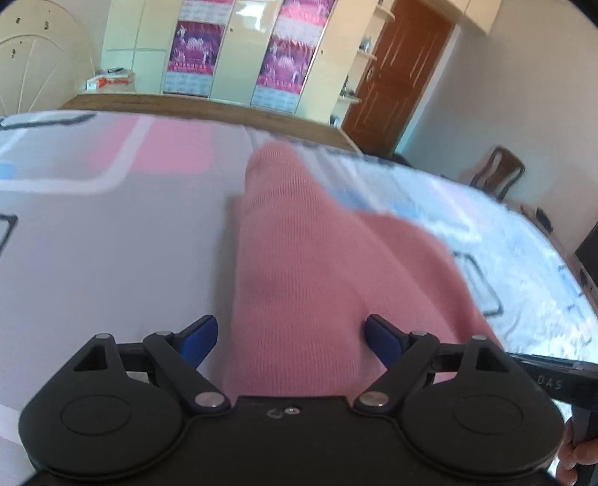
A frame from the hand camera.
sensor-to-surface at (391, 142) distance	313.5 cm.
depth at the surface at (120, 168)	25.4 cm.
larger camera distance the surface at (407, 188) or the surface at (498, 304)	The surface at (407, 188).
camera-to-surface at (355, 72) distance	235.1 cm.
